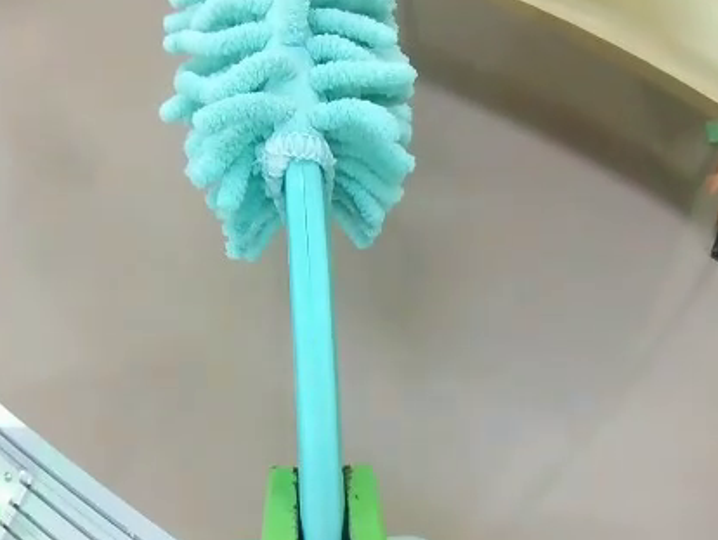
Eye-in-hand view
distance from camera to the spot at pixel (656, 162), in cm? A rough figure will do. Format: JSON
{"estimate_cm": 47}

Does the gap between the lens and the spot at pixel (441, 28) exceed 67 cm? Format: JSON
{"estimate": false}

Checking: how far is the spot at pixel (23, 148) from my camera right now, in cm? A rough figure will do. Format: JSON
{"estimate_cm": 53}

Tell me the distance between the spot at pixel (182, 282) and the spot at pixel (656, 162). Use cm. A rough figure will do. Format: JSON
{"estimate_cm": 40}

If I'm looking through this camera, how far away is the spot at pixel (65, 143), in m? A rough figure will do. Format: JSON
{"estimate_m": 0.53}

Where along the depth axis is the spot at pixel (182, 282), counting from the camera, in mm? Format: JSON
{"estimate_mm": 481}

